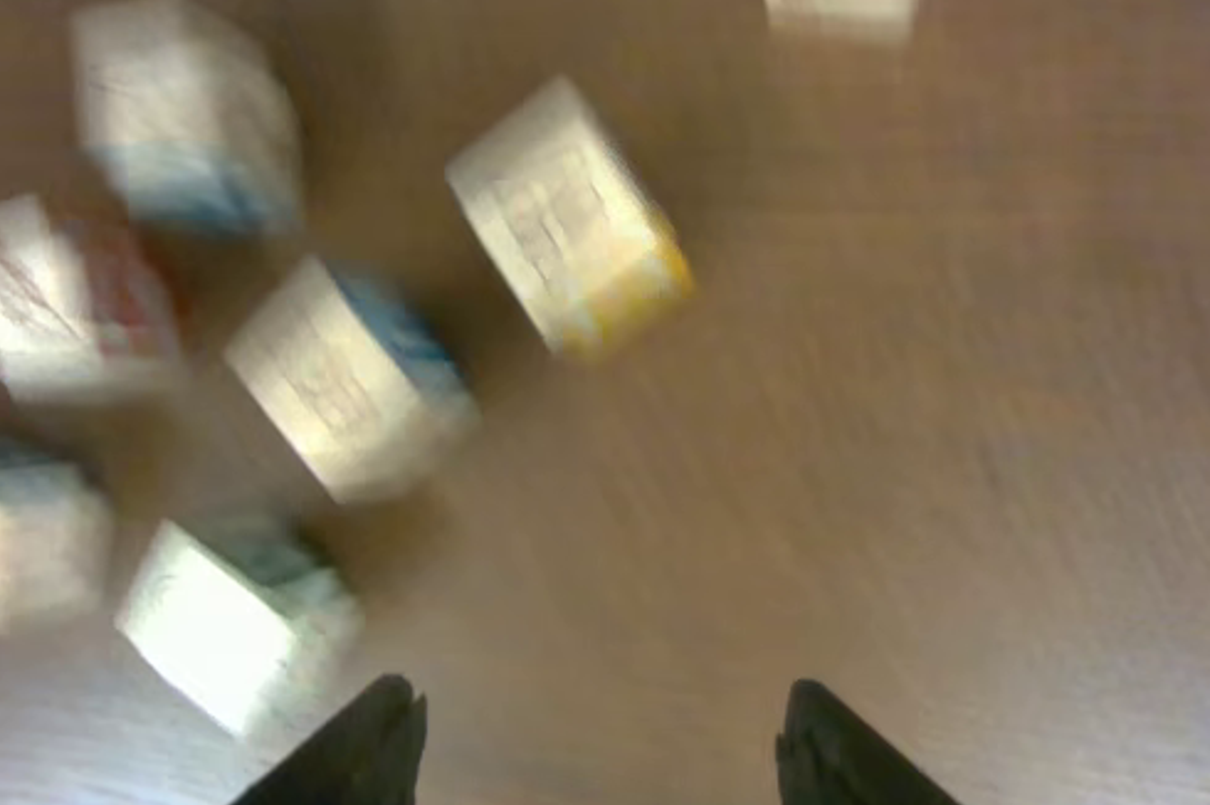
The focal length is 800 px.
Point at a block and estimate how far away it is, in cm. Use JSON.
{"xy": [571, 228], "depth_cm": 14.9}
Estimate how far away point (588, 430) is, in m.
0.18
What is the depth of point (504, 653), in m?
0.19
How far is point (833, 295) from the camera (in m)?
0.17
